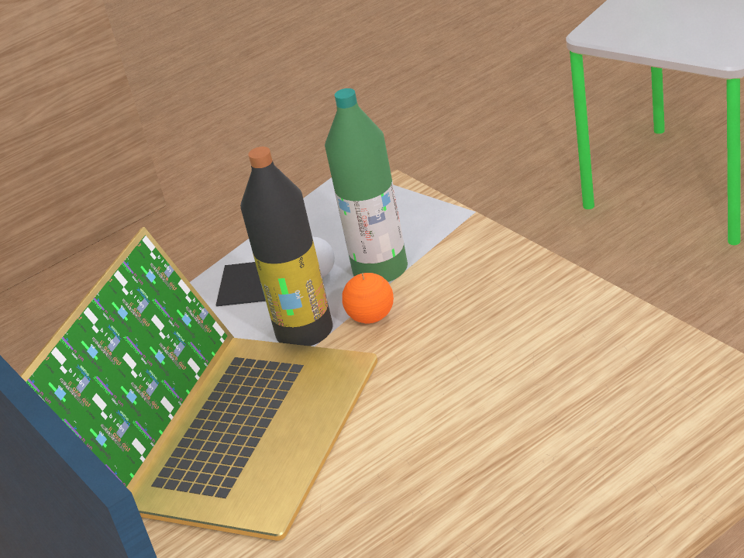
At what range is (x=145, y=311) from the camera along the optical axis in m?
1.831

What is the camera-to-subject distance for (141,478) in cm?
174.0

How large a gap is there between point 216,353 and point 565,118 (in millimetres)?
1918

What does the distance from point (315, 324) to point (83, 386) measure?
0.364 meters

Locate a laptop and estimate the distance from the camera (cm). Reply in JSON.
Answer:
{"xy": [194, 400], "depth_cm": 185.1}

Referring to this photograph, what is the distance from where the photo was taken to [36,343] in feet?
10.374

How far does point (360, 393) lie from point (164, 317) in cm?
30.0

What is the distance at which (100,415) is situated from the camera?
171.8 cm

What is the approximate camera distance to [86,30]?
3220mm

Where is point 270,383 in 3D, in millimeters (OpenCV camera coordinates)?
(-144, 147, 1852)

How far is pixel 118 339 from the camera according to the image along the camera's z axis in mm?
1780

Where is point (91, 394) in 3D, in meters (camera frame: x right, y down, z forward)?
(-0.367, 0.151, 1.718)

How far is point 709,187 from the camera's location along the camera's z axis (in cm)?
321.4

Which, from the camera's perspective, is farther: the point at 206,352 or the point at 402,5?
the point at 402,5

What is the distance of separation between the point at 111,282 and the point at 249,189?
229mm

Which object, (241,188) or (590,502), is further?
(241,188)

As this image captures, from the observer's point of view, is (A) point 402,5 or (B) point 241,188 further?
(A) point 402,5

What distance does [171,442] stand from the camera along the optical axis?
5.862 ft
